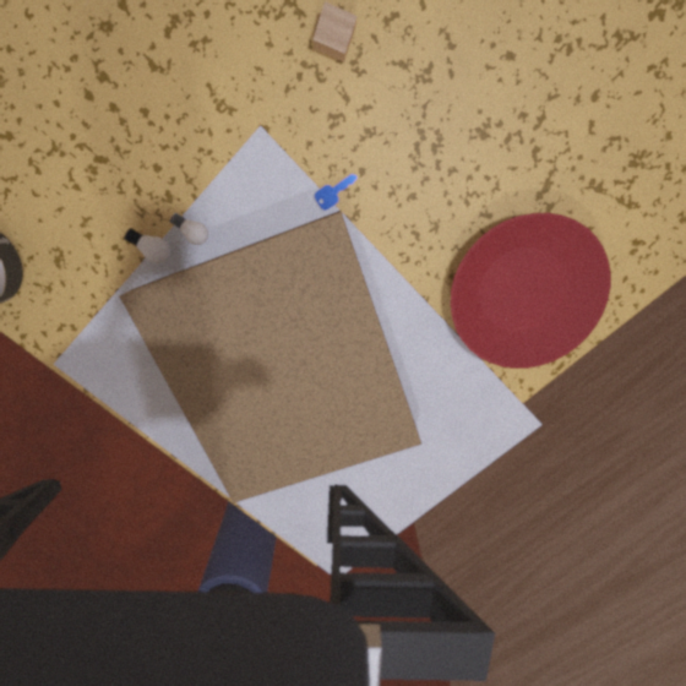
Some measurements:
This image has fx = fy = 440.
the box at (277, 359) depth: 17.4 inches
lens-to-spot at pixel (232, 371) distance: 17.5 inches
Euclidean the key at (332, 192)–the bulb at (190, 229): 5.4 inches
